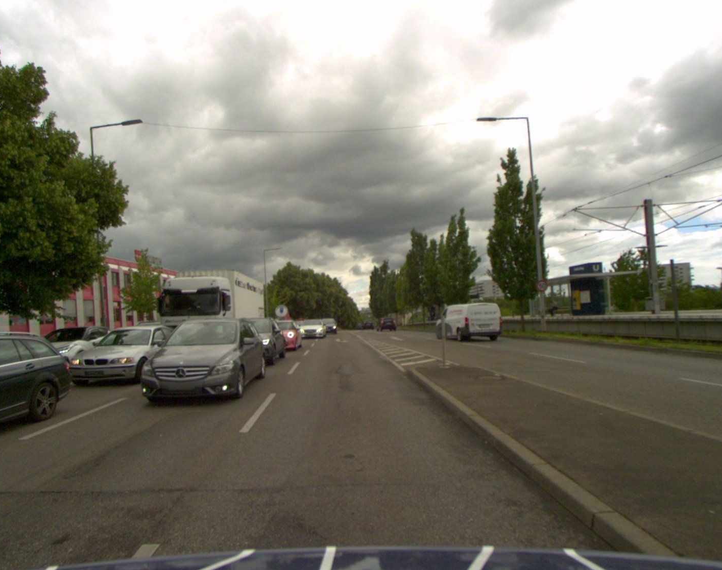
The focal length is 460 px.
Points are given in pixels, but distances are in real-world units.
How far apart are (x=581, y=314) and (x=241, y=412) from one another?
31187 mm

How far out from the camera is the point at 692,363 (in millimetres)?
12757

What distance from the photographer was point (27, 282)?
1535 centimetres

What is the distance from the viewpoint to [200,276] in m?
19.9

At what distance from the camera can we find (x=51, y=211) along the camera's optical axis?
47.5 feet

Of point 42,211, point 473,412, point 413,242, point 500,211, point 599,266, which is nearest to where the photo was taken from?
point 473,412

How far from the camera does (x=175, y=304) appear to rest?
61.1 ft

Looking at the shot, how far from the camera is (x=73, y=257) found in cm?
1558

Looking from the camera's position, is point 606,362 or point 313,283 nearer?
point 606,362

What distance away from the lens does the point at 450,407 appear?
728cm

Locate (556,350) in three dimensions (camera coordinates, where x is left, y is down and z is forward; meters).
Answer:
(-6.95, 2.40, 16.97)

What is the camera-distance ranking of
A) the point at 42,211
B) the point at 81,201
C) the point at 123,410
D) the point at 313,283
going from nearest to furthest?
the point at 123,410, the point at 42,211, the point at 81,201, the point at 313,283

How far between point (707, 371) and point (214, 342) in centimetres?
1154

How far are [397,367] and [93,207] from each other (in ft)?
39.4

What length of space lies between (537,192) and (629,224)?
5.28 metres

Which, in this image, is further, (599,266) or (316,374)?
(599,266)

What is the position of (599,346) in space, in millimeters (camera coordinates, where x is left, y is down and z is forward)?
(-8694, 2295, 17524)

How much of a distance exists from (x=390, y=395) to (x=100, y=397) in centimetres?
635

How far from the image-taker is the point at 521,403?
7447 mm

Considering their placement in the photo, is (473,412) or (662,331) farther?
(662,331)

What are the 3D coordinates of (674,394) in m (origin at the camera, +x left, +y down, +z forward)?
(-5.61, 1.99, 8.63)

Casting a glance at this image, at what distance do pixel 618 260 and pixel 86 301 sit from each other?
50447 mm

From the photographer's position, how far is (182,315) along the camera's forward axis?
17.4 m
